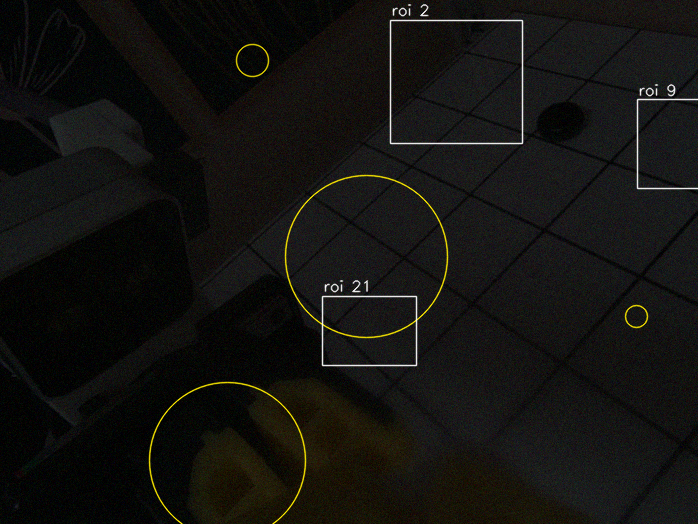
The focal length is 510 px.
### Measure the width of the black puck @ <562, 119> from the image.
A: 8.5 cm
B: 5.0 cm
B

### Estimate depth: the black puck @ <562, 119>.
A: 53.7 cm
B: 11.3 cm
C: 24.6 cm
A

